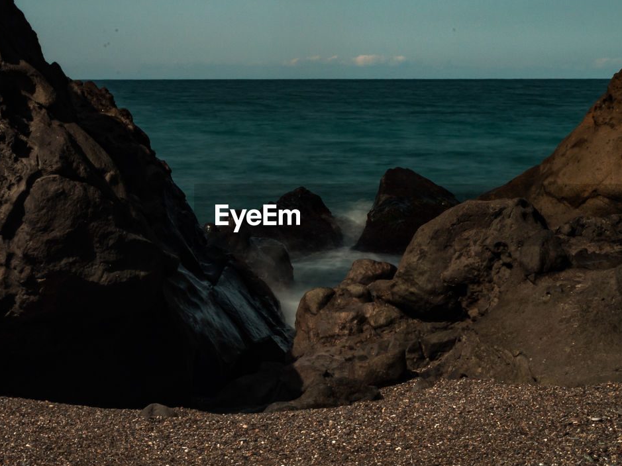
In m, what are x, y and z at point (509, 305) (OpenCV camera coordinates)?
(1.64, 0.60, 6.09)

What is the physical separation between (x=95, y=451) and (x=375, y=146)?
33429mm

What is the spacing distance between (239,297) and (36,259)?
397 centimetres

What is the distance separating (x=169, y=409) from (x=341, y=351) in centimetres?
218

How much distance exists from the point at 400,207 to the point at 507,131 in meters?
30.7

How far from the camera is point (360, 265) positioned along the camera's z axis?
804 centimetres

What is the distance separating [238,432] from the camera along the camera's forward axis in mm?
4948

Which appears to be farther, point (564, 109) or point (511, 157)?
point (564, 109)

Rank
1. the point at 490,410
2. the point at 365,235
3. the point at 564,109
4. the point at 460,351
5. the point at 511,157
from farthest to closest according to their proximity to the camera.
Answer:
the point at 564,109, the point at 511,157, the point at 365,235, the point at 460,351, the point at 490,410

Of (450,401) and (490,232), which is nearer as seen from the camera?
(450,401)

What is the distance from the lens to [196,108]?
57.2 meters

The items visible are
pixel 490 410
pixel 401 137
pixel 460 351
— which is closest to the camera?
pixel 490 410

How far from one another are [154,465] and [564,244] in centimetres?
465

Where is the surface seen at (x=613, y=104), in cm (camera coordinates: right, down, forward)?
(407, -173, 983)

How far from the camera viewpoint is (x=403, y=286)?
696 centimetres

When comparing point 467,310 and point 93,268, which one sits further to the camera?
point 467,310

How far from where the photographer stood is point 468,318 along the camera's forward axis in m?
6.84

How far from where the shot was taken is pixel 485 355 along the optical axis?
575cm

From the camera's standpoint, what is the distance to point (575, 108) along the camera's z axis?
61.1 metres

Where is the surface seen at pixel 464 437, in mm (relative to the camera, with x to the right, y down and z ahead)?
(947, 1267, 4586)

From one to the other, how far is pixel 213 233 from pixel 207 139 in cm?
2610

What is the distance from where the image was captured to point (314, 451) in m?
4.57

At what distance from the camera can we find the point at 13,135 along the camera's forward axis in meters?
5.02
